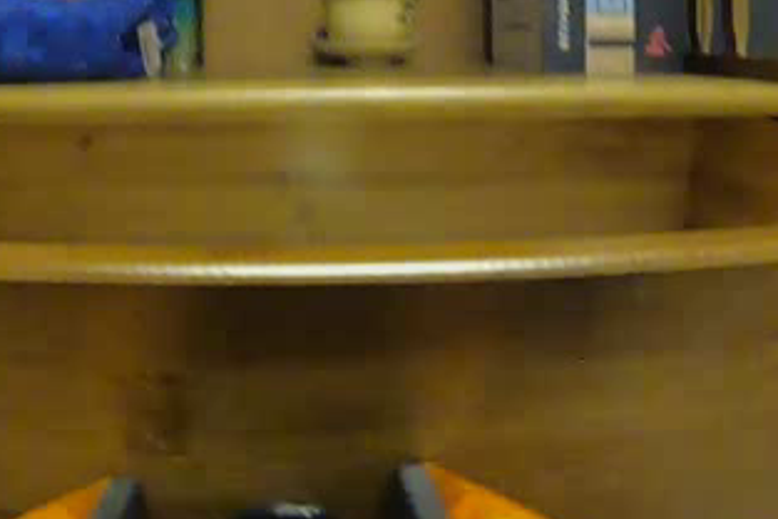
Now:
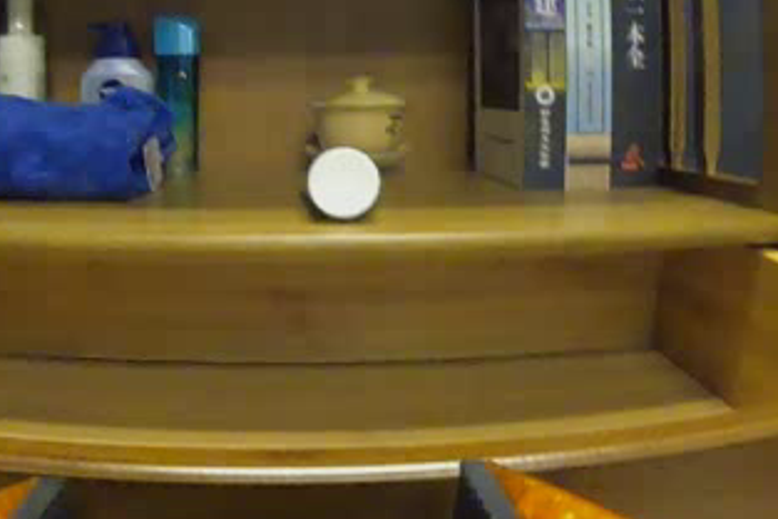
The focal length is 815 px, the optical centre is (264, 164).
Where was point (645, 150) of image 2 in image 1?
[670, 34]
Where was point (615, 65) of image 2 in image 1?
out of view
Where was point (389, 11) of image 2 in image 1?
out of view
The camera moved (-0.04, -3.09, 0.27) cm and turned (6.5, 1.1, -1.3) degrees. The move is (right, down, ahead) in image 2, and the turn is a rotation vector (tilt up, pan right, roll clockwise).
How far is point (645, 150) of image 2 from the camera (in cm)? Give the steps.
In image 1: (670, 34)
Lens distortion: too large to triangulate
Depth ≈ 54.7 cm
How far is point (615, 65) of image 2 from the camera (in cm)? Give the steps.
In image 1: out of view, so can't triangulate
Depth ≈ 54.3 cm
